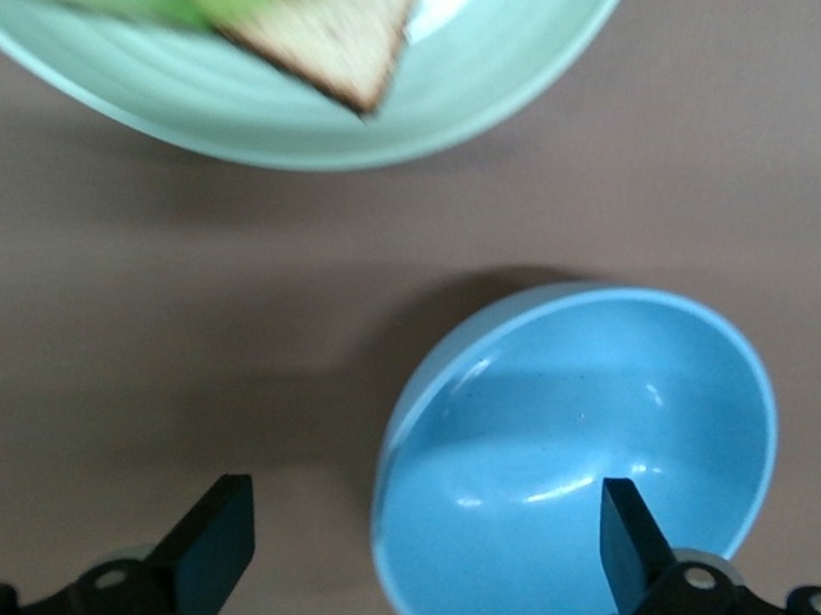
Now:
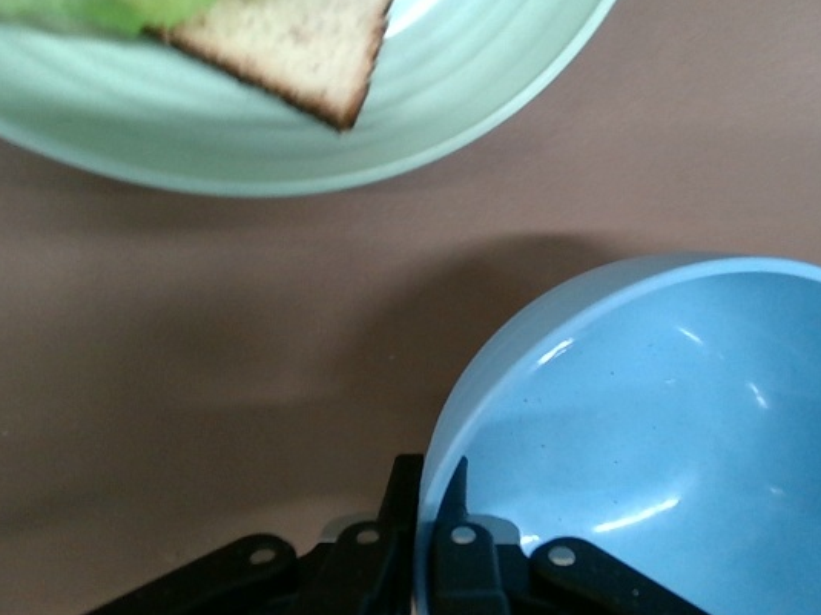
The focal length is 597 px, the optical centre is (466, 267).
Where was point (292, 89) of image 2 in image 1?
[325, 80]
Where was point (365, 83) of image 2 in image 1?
[387, 77]
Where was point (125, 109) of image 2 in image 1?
[186, 91]
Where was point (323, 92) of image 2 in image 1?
[350, 83]
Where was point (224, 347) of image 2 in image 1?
[256, 302]
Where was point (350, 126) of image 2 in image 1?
[373, 114]
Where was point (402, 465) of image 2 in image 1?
on the gripper
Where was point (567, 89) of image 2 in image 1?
[567, 91]
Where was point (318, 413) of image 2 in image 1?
[334, 368]
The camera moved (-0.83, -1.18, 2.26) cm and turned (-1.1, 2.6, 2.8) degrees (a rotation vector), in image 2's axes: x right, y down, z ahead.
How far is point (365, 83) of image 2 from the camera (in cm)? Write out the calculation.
In image 1: (387, 77)
Lens distortion: small
With the camera's turn undone = (387, 77) rotated by (1.1, -2.6, -2.8) degrees = (349, 68)
Shift in x = 349 - 365 = -16 px
Pixels from centre = 349 - 466 = -117 px
Depth = (focal length · move right - pixels from centre · move ahead) / shift = (597 · (-0.83) - (-117) · 2.26) / (-16) = (-495.51 - (-264.42)) / (-16) = -231.09 / (-16) = 14.4 cm
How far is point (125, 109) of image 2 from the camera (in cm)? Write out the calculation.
In image 1: (186, 91)
Lens distortion: small
With the camera's turn undone = (186, 91) rotated by (1.1, -2.6, -2.8) degrees = (142, 89)
Shift in y = 89 - 109 = -20 px
Pixels from centre = 89 - 267 = -178 px
Depth = (focal length · move down - pixels from centre · move ahead) / shift = (597 · (-1.18) - (-178) · 2.26) / (-20) = (-704.46 - (-402.28)) / (-20) = -302.18 / (-20) = 15.1 cm
